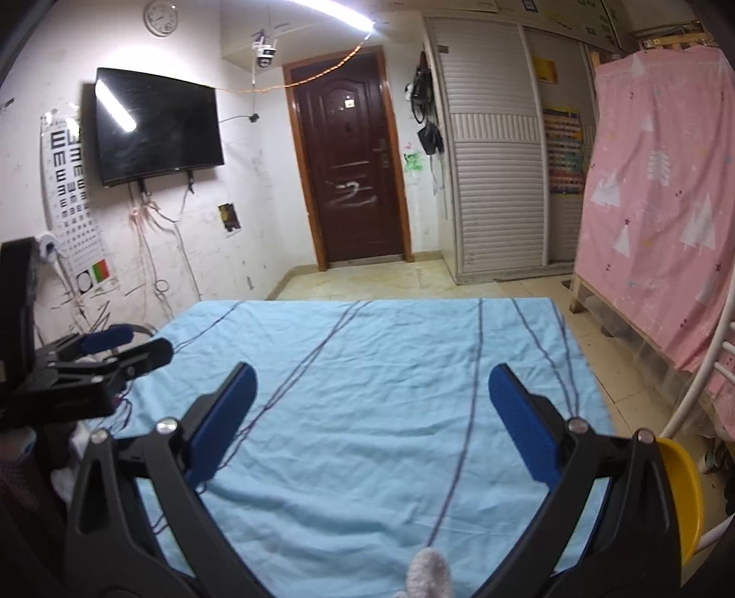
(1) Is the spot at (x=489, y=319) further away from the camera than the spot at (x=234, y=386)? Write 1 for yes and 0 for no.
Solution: 1
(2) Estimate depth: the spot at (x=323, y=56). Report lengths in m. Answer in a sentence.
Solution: The spot at (x=323, y=56) appears at a camera distance of 1.86 m.
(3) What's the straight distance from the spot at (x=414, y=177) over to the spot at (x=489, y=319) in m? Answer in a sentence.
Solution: As the crow flies, the spot at (x=414, y=177) to the spot at (x=489, y=319) is 2.28 m.
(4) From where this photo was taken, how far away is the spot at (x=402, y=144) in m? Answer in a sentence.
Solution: Measured from the camera, the spot at (x=402, y=144) is 2.21 m away.
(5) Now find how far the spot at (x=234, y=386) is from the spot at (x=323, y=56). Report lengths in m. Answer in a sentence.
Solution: distance from the spot at (x=323, y=56) to the spot at (x=234, y=386) is roughly 2.78 m
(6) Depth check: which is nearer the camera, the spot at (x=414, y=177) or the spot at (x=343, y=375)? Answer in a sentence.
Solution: Of the spot at (x=414, y=177) and the spot at (x=343, y=375), nearest the camera position is the spot at (x=343, y=375).
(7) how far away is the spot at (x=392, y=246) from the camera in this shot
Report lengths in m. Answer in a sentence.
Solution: Measured from the camera, the spot at (x=392, y=246) is 2.65 m away.
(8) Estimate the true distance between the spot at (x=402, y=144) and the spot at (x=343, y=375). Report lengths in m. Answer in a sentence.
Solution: Taking depth into account, the spot at (x=402, y=144) and the spot at (x=343, y=375) are 2.38 m apart.
